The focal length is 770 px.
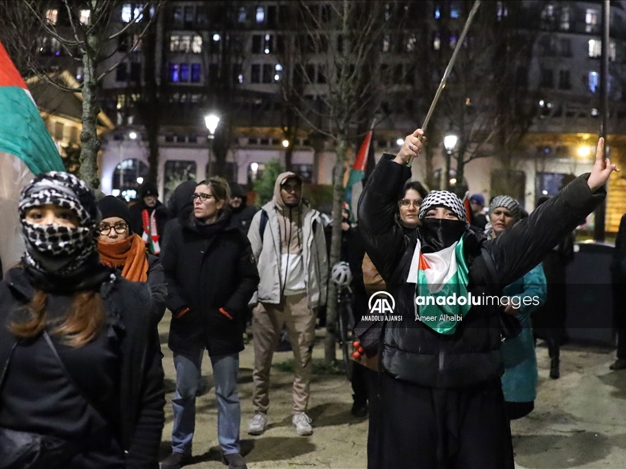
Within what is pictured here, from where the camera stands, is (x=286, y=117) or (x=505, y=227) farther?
(x=286, y=117)

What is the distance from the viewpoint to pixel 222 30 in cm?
4767

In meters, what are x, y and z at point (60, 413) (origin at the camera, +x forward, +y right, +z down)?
(2.49, -0.82, 0.58)

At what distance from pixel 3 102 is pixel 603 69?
43.8ft

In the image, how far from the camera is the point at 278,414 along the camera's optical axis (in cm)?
745

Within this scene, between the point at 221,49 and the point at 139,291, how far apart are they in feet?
153

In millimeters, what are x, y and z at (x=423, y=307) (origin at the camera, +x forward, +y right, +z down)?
(3870, 554, 368)

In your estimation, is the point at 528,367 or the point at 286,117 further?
the point at 286,117

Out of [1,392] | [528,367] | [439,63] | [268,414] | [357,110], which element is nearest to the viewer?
[1,392]

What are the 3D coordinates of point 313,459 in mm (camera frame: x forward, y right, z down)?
(6141, 0, 1796)

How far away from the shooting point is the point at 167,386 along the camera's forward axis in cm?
832

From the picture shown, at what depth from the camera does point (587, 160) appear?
192 ft

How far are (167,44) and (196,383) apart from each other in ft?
152

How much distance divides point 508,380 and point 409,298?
7.56 feet

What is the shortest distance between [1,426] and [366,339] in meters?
2.55

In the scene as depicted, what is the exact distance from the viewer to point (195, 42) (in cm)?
6274

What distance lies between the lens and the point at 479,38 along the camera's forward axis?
3308 centimetres

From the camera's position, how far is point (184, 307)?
5.76m

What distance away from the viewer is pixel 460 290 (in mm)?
3830

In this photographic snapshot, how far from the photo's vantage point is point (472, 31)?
33951 millimetres

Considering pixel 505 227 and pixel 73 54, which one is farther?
pixel 73 54

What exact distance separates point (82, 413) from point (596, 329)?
10.2 m

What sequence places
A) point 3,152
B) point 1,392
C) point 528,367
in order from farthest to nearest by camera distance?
point 528,367, point 3,152, point 1,392
